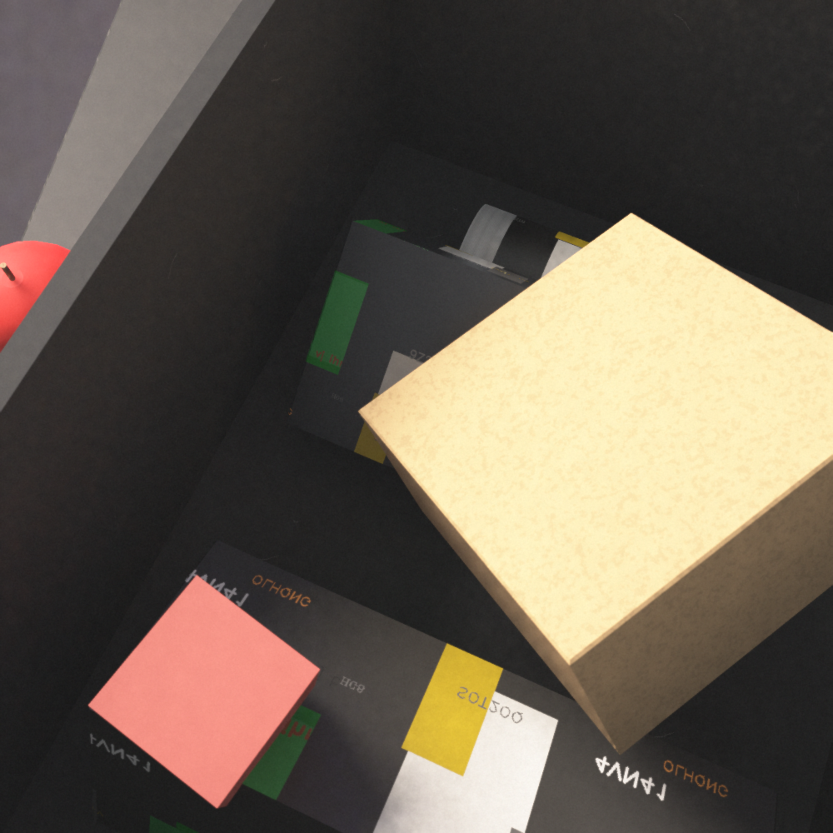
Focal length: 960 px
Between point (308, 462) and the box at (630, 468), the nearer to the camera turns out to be the box at (630, 468).
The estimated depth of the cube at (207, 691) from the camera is 250 millimeters.
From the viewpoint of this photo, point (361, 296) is 377 millimeters away.
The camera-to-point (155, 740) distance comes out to 244 millimeters.
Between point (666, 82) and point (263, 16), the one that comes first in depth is point (263, 16).
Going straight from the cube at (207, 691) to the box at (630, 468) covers 127 millimeters.
